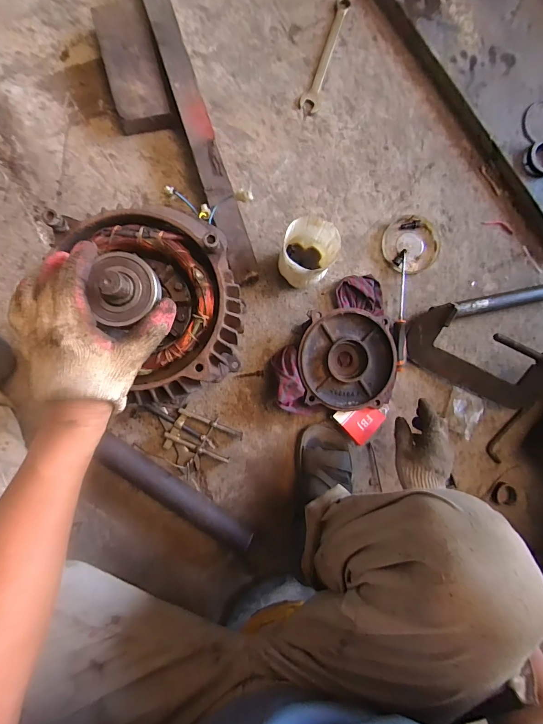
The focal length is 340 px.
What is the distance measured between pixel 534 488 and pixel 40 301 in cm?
84.6

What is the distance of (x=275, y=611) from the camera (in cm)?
54.3

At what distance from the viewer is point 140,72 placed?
642 millimetres

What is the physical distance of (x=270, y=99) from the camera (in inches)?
27.64

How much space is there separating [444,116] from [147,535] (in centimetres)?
103.6

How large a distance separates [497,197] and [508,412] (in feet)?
1.473

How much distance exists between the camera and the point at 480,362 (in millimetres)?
711

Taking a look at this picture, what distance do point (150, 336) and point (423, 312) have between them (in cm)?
56.4

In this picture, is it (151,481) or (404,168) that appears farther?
(404,168)

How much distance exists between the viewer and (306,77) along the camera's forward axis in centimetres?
70.4

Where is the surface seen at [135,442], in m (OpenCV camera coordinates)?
(-0.254, 0.150, 0.645)

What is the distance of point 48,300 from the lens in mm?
294

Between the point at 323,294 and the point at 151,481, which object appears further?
the point at 323,294

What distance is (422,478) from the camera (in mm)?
502

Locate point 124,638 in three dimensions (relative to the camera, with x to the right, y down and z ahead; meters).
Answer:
(-0.175, 0.329, 0.409)

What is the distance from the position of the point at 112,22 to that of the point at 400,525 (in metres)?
0.929

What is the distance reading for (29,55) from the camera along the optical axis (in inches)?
26.24

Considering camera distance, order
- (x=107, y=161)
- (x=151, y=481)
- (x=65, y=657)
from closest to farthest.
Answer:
1. (x=65, y=657)
2. (x=151, y=481)
3. (x=107, y=161)

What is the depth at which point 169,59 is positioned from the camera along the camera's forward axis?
63.8 centimetres

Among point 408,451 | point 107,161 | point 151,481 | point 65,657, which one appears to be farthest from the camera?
point 107,161

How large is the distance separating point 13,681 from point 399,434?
51.1 centimetres

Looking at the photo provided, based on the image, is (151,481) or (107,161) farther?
(107,161)

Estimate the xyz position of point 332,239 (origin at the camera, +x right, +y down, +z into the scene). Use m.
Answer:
(0.104, -0.210, 0.592)
